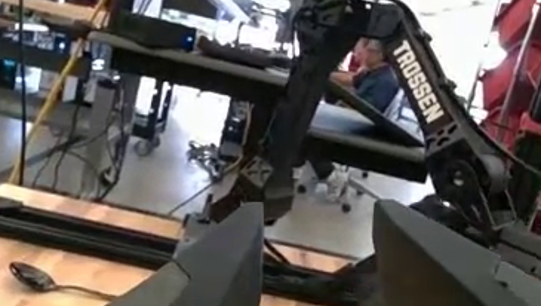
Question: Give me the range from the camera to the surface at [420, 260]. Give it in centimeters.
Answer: 8 centimeters.

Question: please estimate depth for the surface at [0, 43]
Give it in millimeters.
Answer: 2850 millimeters.

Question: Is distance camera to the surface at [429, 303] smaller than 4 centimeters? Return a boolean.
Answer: False

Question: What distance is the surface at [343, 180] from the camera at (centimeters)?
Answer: 388 centimeters.

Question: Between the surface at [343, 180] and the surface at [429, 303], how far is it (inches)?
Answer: 152 inches.

